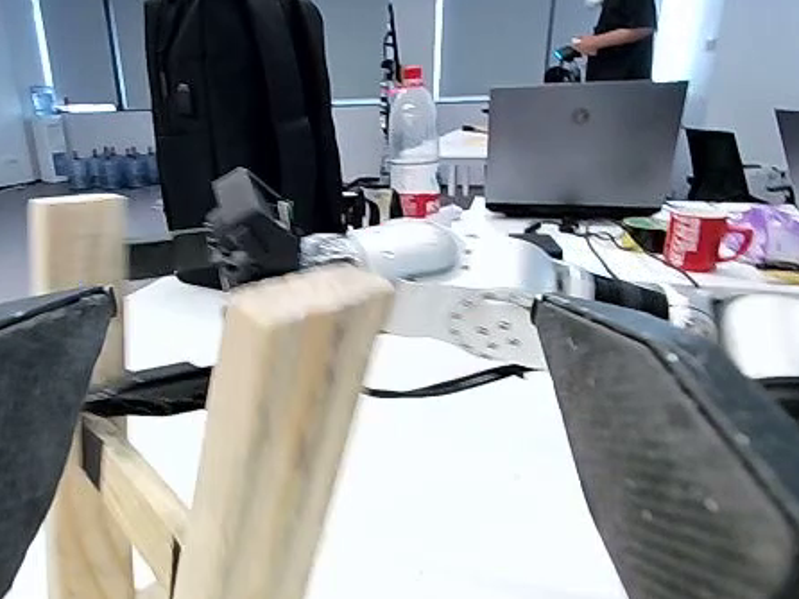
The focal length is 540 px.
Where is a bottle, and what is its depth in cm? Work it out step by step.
Location: (414, 142)
Endpoints: (388, 143), (437, 141)
Apparent size = √((437 − 388)² + (143 − 141)²) = 49 px
True size ≈ 7.9 cm
Depth = focal length × true size ÷ apparent size = 540 × 7.9 ÷ 49 = 87.1 cm
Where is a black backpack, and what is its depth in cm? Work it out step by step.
Location: (235, 43)
Endpoints: (152, 111), (328, 92)
Apparent size = √((328 − 152)² + (111 − 92)²) = 177 px
True size ≈ 25.6 cm
Depth = focal length × true size ÷ apparent size = 540 × 25.6 ÷ 177 = 78.1 cm
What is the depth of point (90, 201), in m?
0.198
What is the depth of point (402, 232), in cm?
29.5
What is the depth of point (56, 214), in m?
0.191
